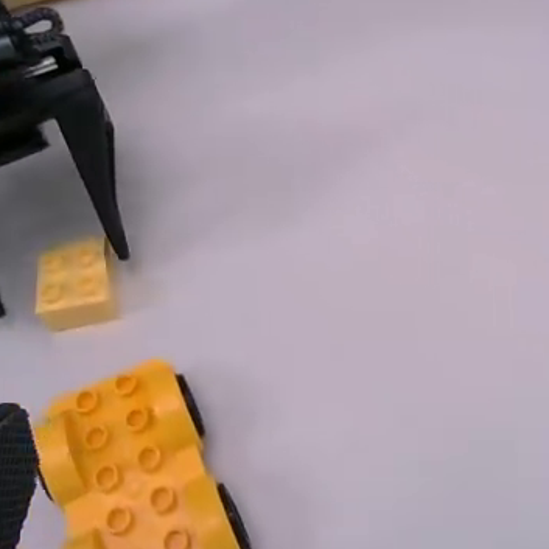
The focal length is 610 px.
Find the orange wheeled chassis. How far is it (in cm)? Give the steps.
Pixel: (145, 476)
Opposite edges: (53, 499), (206, 466)
Size in the image = √((206 − 53)² + (499 − 466)²) = 157 px
True size ≈ 5.6 cm
Distance from the camera = focal length × true size / size in the image = 610 × 5.6 / 157 = 21.8 cm
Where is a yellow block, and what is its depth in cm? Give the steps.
Pixel: (75, 285)
Opposite edges: (68, 242), (79, 326)
Size in the image = √((79 − 68)² + (326 − 242)²) = 85 px
True size ≈ 3.9 cm
Distance from the camera = focal length × true size / size in the image = 610 × 3.9 / 85 = 28.0 cm
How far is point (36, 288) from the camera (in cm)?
29.8
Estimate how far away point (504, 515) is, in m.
0.235
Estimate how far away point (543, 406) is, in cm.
26.1
